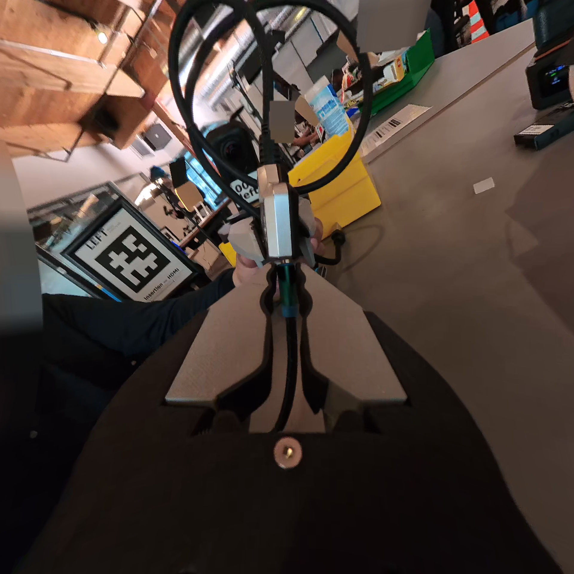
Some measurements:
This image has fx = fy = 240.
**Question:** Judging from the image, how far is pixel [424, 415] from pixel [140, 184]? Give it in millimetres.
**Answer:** 6107

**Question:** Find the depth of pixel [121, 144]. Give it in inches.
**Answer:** 186.8

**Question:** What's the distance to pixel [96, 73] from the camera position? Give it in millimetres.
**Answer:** 3391

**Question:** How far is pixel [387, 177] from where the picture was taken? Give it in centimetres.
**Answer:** 43.1

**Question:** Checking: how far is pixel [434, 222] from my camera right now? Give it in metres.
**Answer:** 0.259

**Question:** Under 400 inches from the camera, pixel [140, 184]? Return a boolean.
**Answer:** true

